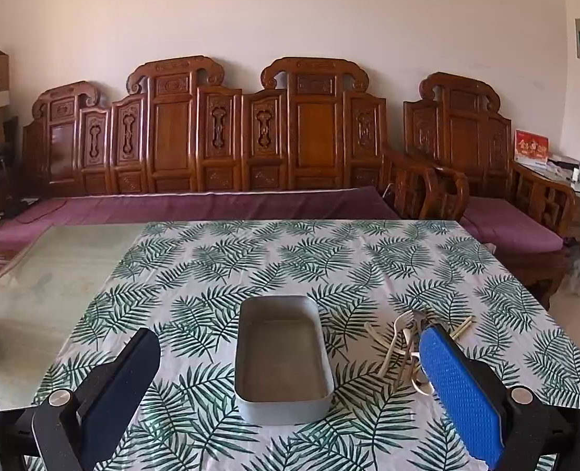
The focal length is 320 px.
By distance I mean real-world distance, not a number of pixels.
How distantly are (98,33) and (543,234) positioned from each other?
2450mm

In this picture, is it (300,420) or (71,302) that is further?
(71,302)

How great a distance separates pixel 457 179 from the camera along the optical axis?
1.018 metres

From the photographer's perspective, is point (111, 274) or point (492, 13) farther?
point (492, 13)

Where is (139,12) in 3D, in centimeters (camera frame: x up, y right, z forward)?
(118.3, -79.3, 125.5)

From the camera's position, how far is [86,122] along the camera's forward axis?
56.35 inches

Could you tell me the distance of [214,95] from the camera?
1.433m

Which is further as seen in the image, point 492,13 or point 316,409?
point 492,13

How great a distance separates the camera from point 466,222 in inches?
44.89

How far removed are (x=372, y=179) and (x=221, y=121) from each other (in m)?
0.793

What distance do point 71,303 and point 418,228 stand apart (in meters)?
0.921

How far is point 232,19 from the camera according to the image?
4.334ft

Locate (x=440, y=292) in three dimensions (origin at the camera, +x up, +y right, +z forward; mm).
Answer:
(-120, 317, 615)

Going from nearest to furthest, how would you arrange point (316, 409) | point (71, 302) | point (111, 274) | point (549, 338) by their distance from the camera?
point (316, 409), point (549, 338), point (71, 302), point (111, 274)

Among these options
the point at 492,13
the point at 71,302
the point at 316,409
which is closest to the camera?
the point at 316,409

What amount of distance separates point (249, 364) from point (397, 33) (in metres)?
1.649

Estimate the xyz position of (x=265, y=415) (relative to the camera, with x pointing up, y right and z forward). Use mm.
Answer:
(-218, -30, 346)

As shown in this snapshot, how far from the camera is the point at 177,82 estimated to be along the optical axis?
4.600ft

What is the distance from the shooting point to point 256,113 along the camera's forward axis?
1464 mm

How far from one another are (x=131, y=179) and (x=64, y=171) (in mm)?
472

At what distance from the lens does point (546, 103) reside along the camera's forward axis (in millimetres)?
1436

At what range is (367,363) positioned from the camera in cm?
45.6

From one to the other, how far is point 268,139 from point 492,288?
46.81 inches
